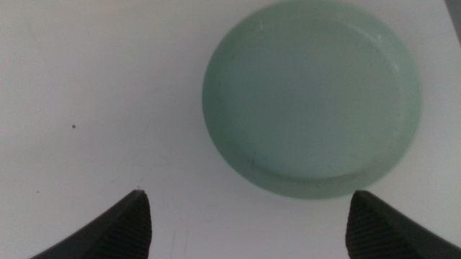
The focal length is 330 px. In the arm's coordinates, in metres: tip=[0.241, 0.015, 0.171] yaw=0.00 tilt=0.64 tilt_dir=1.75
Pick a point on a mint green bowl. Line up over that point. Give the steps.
Mint green bowl: at (311, 97)
Where the gripper would land: (264, 219)
Offset right in the image ≈ 0.045 m
Offset up in the image ≈ 0.108 m
Image right, in the arm's axes = (cos(yaw), sin(yaw)) = (cos(0.00), sin(0.00)) = (1.000, 0.000)
Image up, in the arm's axes = (-sin(yaw), cos(yaw)) = (0.000, 1.000)
Move = offset right * image right + offset up * image up = 0.045 * (1.000, 0.000) + 0.108 * (0.000, 1.000) = (0.045, 0.108) m
Target = tip + move = (0.241, 0.015) + (0.045, 0.108) = (0.286, 0.123) m
Distance to move = sqrt(0.045^2 + 0.108^2) = 0.117 m
Lined up before moving (within 0.02 m)? 0.117 >= 0.02, so no
